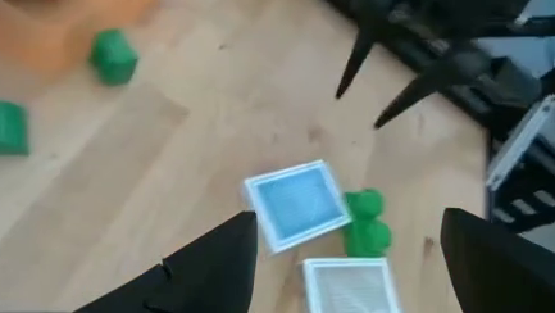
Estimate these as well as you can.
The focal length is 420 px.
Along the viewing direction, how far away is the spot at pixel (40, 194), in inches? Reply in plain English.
Approximately 11.4 inches.

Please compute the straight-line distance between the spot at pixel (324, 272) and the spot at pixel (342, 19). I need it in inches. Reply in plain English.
My estimate is 14.1 inches.

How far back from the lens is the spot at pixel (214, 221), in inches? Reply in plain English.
13.3 inches or so.

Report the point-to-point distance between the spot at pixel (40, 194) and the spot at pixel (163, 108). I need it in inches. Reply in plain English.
Around 4.6 inches.

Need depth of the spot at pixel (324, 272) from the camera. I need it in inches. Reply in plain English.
Looks like 13.6 inches.

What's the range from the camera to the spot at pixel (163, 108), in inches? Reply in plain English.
Around 14.3 inches.

